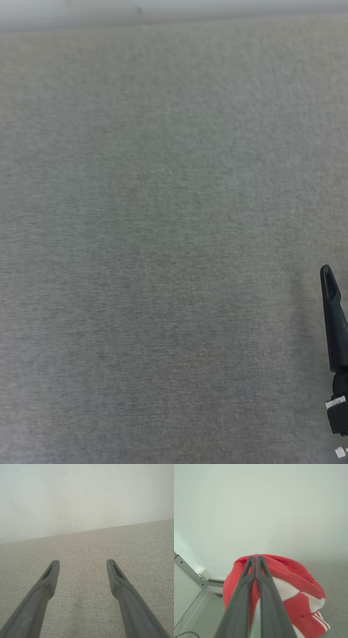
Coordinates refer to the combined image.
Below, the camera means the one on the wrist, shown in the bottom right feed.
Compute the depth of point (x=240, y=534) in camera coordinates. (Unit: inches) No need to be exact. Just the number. 20
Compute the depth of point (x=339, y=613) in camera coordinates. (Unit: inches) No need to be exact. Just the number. 11
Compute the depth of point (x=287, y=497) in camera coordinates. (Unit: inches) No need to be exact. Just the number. 15
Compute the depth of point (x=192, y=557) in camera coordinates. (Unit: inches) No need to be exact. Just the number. 26
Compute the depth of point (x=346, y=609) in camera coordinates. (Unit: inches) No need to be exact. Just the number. 11
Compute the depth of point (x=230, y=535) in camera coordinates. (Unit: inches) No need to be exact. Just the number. 21
